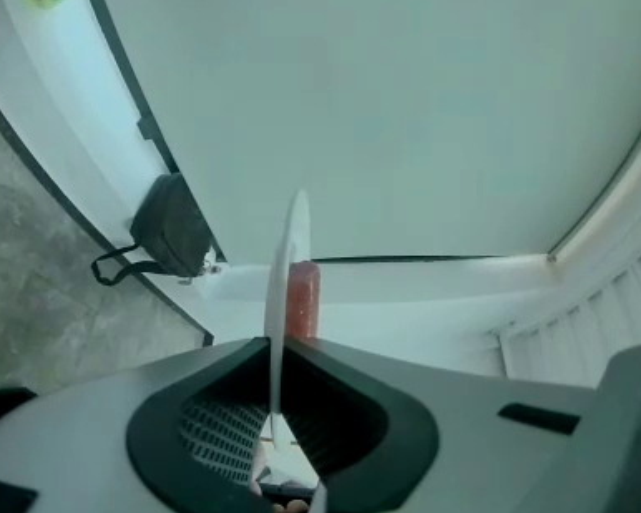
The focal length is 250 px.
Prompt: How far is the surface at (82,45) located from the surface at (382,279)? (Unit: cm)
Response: 161.7cm

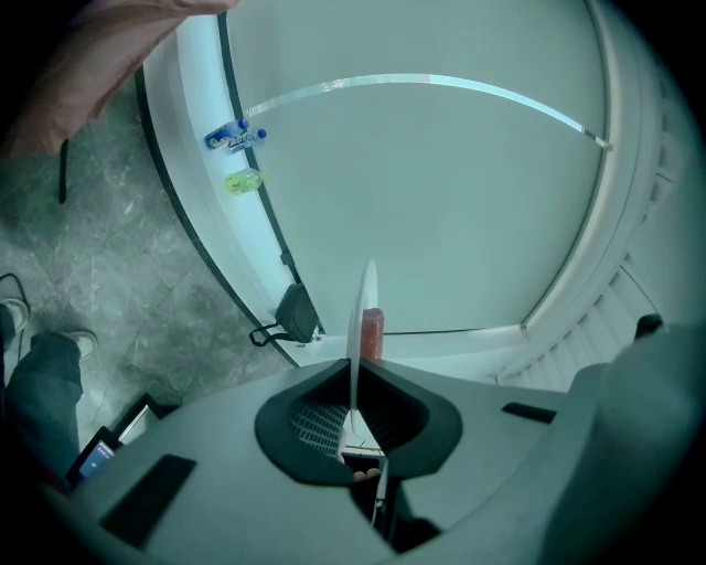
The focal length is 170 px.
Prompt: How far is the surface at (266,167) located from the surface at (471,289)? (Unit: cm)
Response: 150.3cm

